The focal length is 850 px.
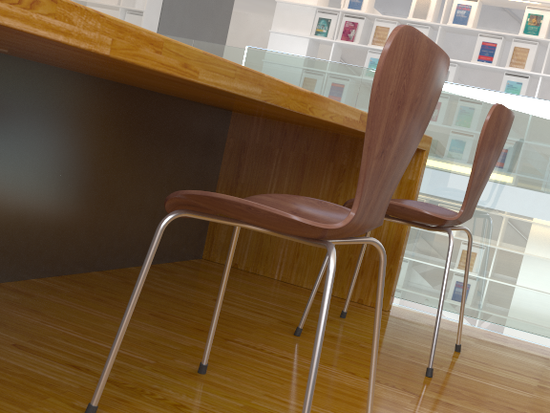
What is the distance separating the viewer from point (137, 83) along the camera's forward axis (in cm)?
210

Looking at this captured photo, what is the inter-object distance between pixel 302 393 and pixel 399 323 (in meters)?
1.05

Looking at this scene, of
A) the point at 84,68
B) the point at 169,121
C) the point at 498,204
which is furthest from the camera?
the point at 498,204

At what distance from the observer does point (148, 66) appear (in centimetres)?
116

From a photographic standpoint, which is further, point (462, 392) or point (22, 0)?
point (462, 392)

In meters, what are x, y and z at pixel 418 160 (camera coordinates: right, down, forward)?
(0.48, -0.15, 2.86)

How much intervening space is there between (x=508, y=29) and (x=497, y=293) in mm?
8446

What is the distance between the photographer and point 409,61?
1.24 m

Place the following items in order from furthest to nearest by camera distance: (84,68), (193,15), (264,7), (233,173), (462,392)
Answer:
(264,7) > (193,15) > (233,173) > (462,392) > (84,68)

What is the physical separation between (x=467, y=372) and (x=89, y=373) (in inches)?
43.8

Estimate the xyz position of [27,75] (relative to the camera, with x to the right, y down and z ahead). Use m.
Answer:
(-0.60, -0.31, 2.03)

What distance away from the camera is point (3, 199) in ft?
6.72

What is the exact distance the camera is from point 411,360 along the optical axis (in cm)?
225

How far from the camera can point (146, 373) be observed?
164 centimetres

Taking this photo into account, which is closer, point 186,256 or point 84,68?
point 84,68

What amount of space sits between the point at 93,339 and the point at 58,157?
0.62 metres

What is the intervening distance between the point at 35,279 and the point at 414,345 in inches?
42.7

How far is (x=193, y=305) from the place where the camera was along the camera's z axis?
7.66 ft

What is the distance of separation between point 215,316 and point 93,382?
0.29 meters

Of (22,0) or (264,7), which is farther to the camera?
(264,7)

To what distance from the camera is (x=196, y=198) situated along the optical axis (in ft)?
4.29

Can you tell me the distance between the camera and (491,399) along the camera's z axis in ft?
6.66

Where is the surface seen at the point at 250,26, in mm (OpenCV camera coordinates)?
(-408, -2954, 14142)
